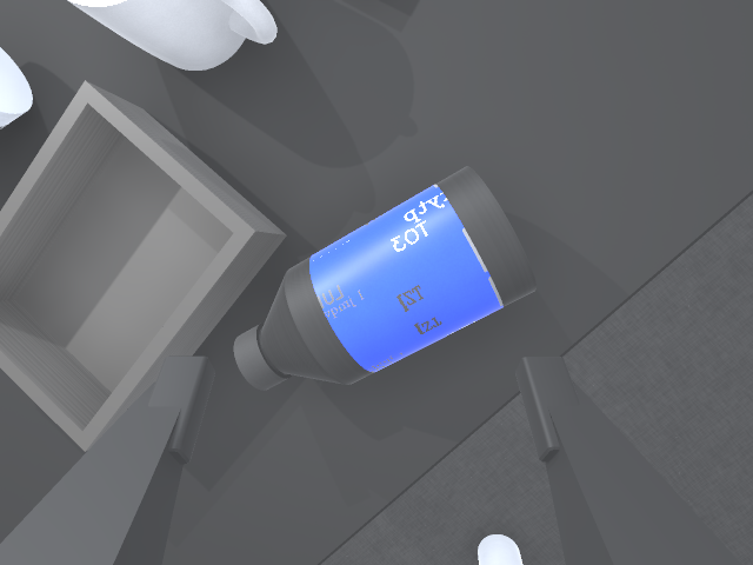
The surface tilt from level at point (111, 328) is 0°.
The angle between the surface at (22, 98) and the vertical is 0°.
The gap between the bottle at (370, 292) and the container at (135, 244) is 0.022 meters.
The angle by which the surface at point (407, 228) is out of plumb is 55°.
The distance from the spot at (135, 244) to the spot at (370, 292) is 0.157 meters.
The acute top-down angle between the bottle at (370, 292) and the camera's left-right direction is 29°.
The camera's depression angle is 80°.
